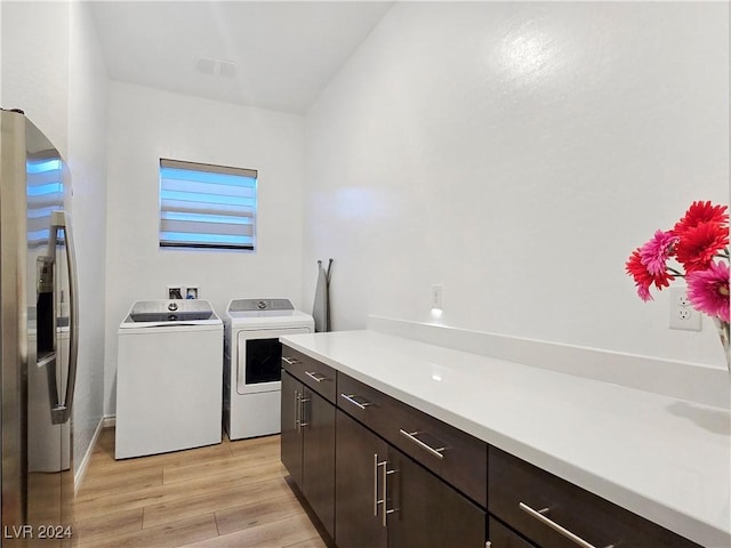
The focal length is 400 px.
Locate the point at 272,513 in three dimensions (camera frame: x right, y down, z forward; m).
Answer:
(-0.47, 1.22, 2.02)

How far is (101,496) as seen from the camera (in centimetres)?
218

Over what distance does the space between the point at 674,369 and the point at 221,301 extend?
10.9 feet

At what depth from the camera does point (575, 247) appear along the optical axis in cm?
133

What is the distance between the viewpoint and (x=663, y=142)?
43.2 inches

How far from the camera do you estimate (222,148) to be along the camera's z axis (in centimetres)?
362

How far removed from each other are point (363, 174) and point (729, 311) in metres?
2.22

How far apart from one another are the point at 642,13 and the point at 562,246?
70 cm

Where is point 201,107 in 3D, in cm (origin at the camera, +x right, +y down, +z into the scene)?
(-145, -147, 353)

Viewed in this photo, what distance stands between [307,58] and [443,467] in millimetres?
2892

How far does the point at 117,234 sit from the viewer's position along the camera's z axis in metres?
3.25

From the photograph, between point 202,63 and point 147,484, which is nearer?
point 147,484

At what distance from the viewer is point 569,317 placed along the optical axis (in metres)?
1.34

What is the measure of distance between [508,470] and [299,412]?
1.39 meters

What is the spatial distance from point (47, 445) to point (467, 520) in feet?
3.93

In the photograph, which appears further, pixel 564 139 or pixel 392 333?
pixel 392 333

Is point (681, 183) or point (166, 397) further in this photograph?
point (166, 397)

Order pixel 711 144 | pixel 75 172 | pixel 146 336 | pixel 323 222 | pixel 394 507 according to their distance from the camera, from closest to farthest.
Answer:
1. pixel 711 144
2. pixel 394 507
3. pixel 75 172
4. pixel 146 336
5. pixel 323 222

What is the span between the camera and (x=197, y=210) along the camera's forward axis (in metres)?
3.58

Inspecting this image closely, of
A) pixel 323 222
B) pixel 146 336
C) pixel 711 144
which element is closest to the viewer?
pixel 711 144

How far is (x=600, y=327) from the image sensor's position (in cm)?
124

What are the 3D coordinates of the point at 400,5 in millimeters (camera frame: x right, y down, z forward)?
(203, -1564, 2311)

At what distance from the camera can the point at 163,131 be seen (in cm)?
340
